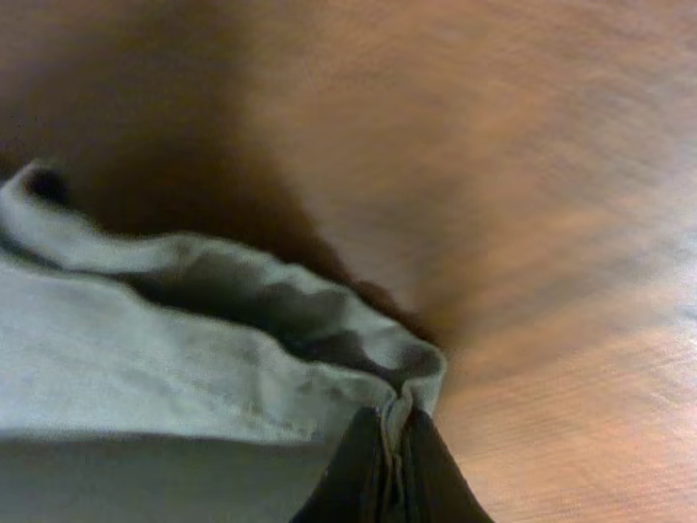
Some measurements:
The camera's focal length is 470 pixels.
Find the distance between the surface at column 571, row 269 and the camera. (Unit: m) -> 0.082
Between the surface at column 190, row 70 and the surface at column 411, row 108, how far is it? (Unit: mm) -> 45
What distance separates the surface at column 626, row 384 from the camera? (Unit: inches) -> 3.4
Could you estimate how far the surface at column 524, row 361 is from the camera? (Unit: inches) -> 3.6
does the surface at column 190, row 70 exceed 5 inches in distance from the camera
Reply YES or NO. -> NO
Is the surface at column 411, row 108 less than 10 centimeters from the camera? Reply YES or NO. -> YES
